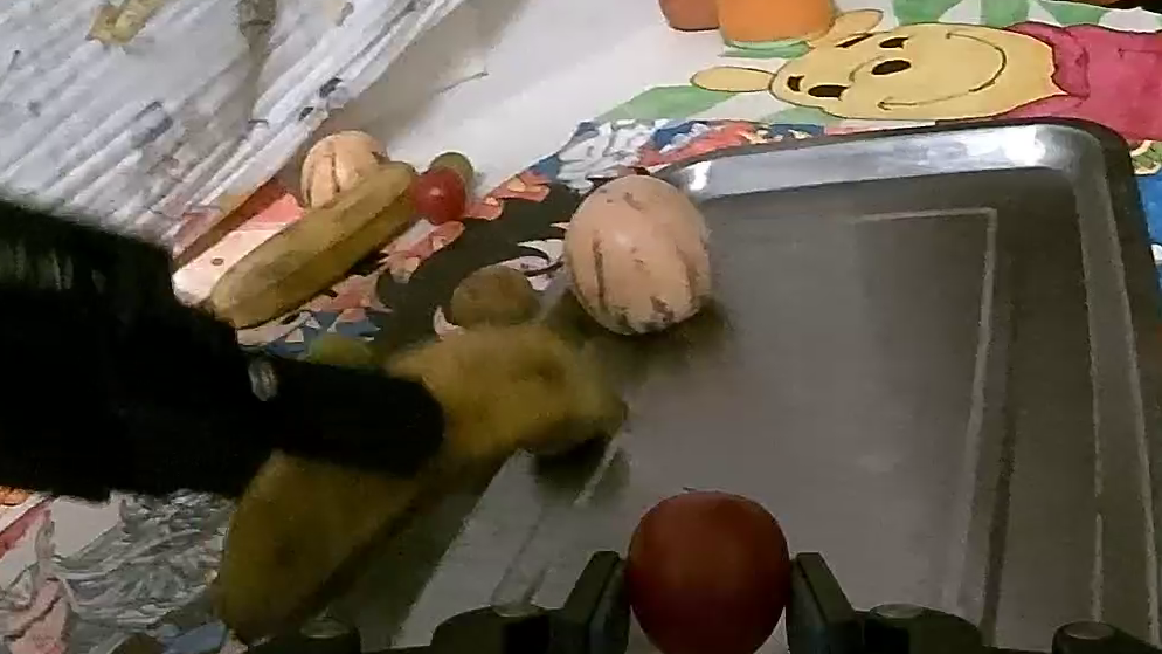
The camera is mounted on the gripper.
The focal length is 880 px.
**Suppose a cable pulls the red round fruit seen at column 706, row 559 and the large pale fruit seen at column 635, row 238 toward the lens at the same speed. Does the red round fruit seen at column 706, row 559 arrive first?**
Yes.

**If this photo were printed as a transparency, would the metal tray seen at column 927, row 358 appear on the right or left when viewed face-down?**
Left.

